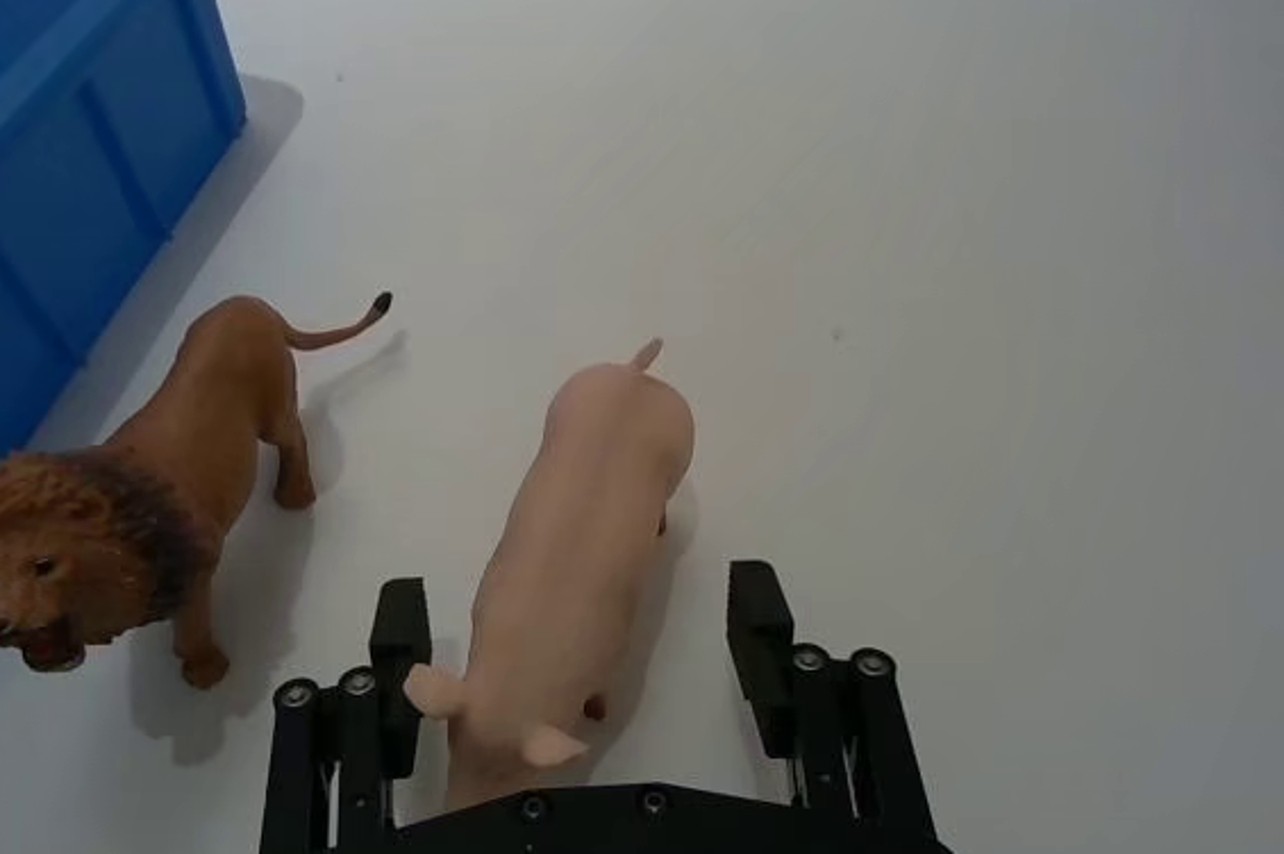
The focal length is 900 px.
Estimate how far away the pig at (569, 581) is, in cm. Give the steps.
Physical span ≈ 2.9 cm
Edges: (498, 545), (639, 618)
Span in the image = sqrt((639 - 498)^2 + (618 - 545)^2) = 159 px
Depth = focal length * physical span / span in the image = 900 * 2.9 / 159 = 16.4 cm
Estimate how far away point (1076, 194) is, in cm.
27.6
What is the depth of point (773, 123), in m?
0.295
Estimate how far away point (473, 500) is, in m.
0.211
